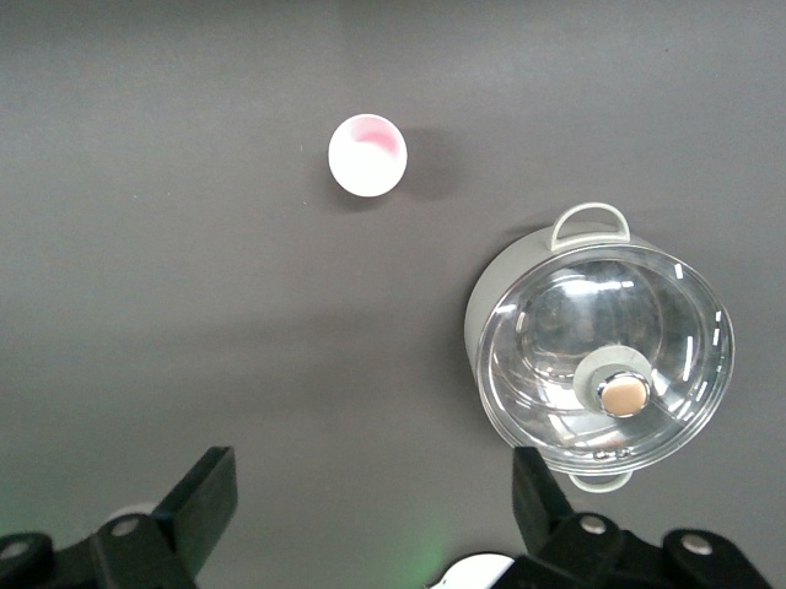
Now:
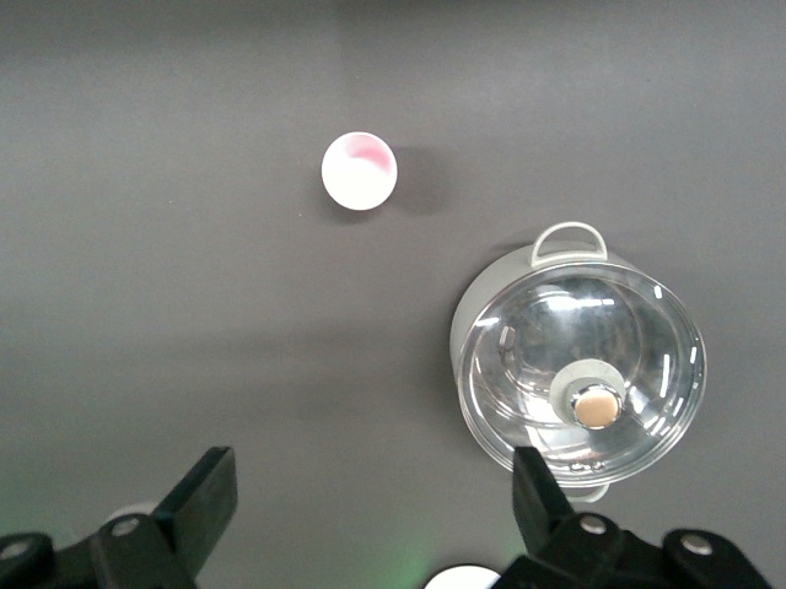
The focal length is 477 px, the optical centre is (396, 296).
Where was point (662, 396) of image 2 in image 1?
[685, 380]
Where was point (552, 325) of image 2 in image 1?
[569, 310]
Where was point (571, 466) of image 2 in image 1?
[595, 454]
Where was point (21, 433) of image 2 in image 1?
[28, 436]
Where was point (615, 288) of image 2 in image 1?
[638, 271]
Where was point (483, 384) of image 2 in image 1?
[501, 373]
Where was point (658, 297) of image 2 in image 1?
[680, 278]
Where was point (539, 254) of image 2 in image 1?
[559, 237]
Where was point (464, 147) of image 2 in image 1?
[475, 127]
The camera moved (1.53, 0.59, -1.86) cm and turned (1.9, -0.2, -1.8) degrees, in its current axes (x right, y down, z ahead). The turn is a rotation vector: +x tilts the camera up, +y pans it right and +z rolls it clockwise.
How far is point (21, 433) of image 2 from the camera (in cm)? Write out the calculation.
Same point in image 1: (28, 436)
Lens distortion: small
Corrected for the turn = (28, 436) rotated by (-1.9, 0.2, 1.8) degrees = (23, 441)
Disparity in y = 441 - 433 = 8 px, too small to triangulate
Depth by eye: about 68.2 cm
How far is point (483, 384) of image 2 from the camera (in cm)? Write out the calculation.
Same point in image 1: (501, 373)
Lens distortion: small
Corrected for the turn = (501, 373) rotated by (-1.9, 0.2, 1.8) degrees = (501, 393)
Disparity in x = 501 - 483 = 18 px
Pixels from centre = 501 - 396 = 105 px
Depth = (focal length * move right - pixels from centre * move ahead) / disparity = (477 * 1.53 - 105 * (-1.86)) / 18 = (729.81 - (-195.3)) / 18 = 925.11 / 18 = 51.4 cm
